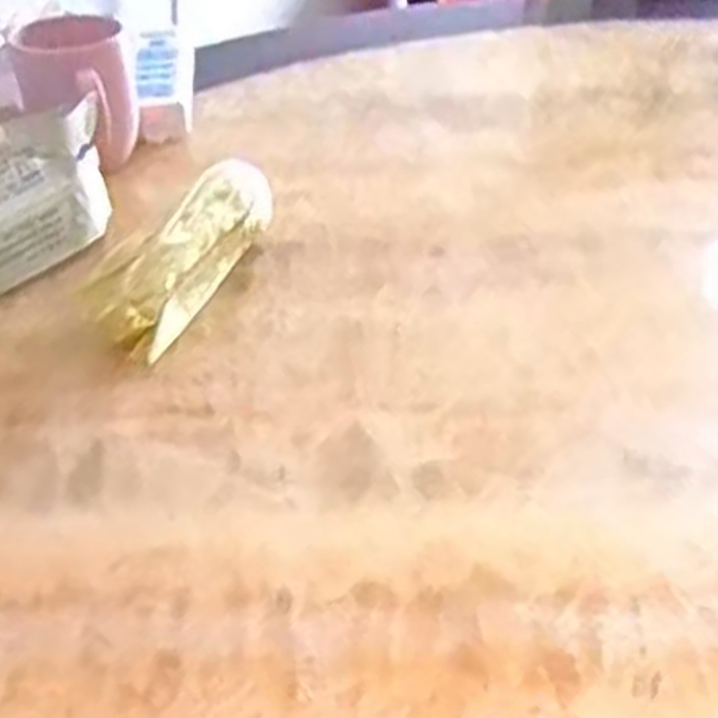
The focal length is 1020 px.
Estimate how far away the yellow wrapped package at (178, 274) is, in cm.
61.0
